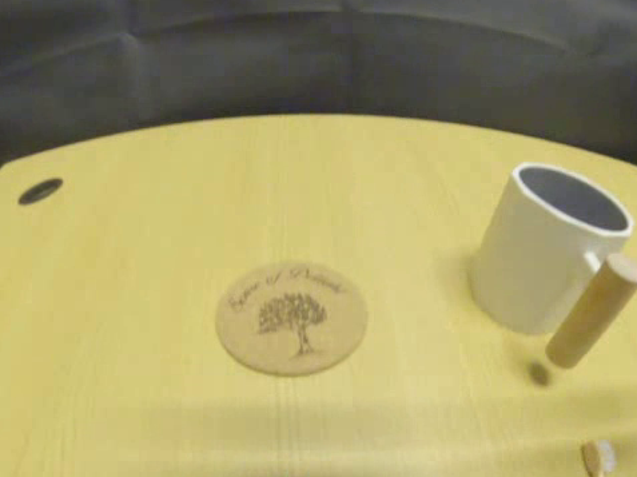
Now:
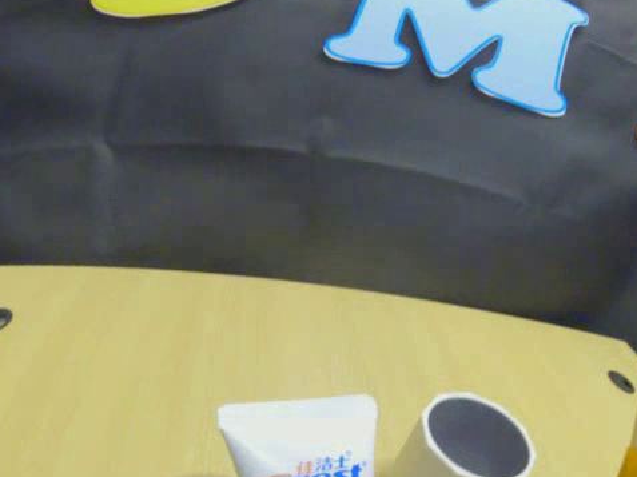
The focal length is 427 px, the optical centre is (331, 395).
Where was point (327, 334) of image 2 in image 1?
[393, 156]
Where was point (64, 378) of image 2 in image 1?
[125, 218]
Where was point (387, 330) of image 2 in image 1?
[453, 154]
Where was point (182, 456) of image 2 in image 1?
[259, 257]
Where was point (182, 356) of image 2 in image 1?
[245, 182]
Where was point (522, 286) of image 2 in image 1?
[582, 123]
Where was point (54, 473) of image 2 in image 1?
[122, 292]
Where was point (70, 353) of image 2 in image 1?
[127, 198]
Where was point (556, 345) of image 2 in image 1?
[624, 180]
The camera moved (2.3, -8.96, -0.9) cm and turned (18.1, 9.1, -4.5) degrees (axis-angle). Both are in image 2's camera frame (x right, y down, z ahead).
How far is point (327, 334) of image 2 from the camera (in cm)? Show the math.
In image 1: (393, 156)
Lens distortion: too large to triangulate
Depth by eye ≈ 58.1 cm
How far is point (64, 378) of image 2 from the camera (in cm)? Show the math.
In image 1: (125, 218)
Lens distortion: too large to triangulate
Depth by eye ≈ 40.5 cm
